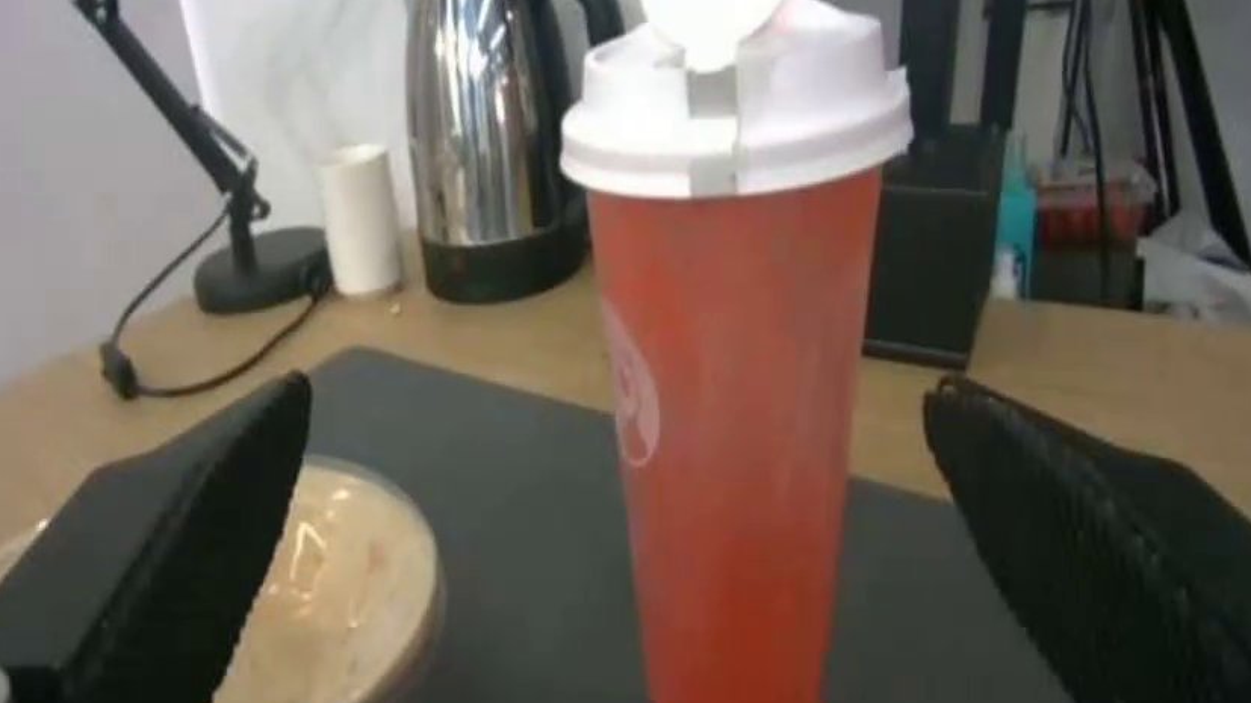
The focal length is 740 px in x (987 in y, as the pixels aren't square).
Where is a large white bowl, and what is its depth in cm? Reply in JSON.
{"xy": [344, 614], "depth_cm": 28.6}
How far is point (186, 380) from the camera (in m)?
0.602
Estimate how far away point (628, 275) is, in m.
0.183
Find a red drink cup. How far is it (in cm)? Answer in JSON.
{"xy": [732, 278], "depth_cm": 16.8}
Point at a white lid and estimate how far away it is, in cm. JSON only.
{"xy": [808, 112], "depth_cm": 15.6}
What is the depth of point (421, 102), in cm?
62.5
